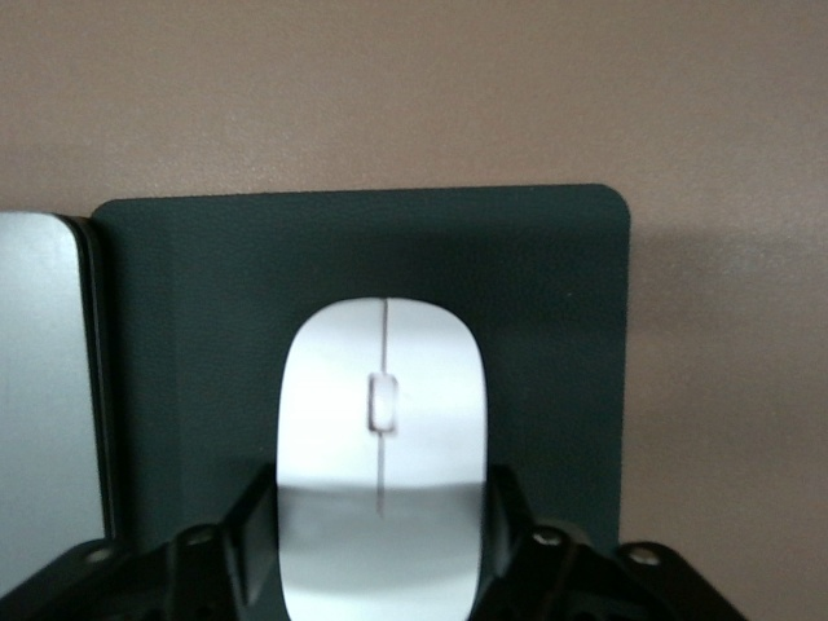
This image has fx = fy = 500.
Seen from the camera, the mouse at (381, 434) lies at a depth of 136 millimeters.
From the wrist cam's viewpoint, getting the tool on the mouse at (381, 434) means going up.
